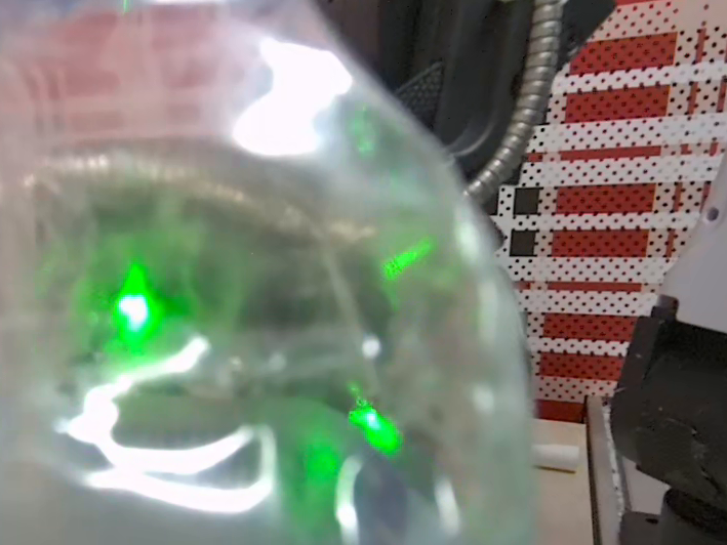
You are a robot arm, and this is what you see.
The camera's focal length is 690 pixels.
Which is the more faraway one, the spot at pixel column 651, row 273 or the spot at pixel column 684, row 401? spot at pixel column 651, row 273
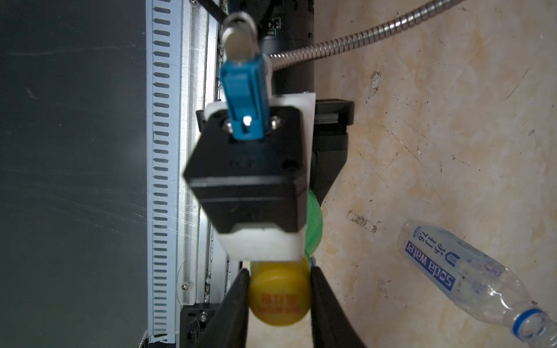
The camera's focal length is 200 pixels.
Which is the more faraway one, the spot at pixel column 166, row 88 or the spot at pixel column 468, row 80? spot at pixel column 468, row 80
